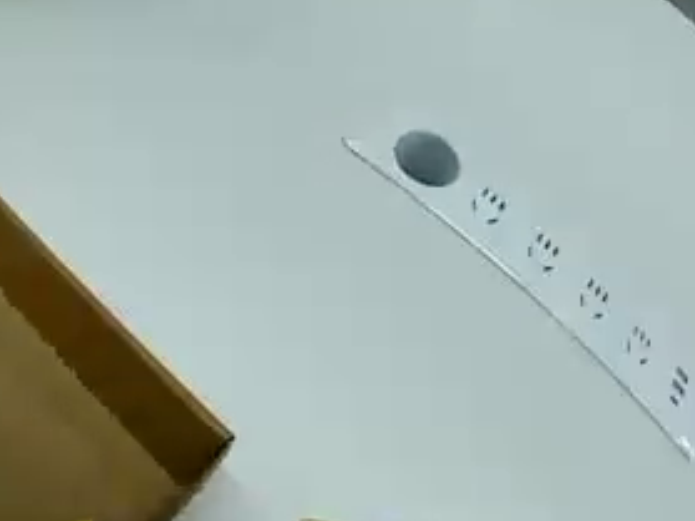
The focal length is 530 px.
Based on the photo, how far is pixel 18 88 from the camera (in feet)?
0.900

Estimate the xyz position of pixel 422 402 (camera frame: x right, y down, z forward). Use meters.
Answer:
(0.037, 0.064, 0.236)

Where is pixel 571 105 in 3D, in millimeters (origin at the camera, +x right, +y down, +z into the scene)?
(181, -118, 372)

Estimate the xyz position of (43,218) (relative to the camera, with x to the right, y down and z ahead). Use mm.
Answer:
(-153, -24, 236)

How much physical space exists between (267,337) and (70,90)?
0.198 metres

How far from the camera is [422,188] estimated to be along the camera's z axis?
29.4 centimetres

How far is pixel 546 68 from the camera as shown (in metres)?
0.388

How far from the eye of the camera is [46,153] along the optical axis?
0.255 meters

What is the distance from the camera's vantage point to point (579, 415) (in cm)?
25.2

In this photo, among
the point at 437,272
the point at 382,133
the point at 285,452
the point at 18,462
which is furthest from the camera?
the point at 382,133

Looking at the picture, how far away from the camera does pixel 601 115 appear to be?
377mm

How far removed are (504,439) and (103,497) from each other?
18.1 cm

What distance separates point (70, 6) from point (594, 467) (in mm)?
452

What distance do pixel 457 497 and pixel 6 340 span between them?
0.211 meters

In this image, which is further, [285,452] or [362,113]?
[362,113]

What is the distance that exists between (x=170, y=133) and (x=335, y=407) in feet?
0.568

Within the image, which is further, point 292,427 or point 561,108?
point 561,108

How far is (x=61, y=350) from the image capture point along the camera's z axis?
0.193m

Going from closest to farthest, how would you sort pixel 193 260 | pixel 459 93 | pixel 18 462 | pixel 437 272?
1. pixel 18 462
2. pixel 193 260
3. pixel 437 272
4. pixel 459 93

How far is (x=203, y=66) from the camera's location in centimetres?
30.8

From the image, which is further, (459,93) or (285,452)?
(459,93)

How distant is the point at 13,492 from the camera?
0.145 metres

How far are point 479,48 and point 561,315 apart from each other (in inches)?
8.41
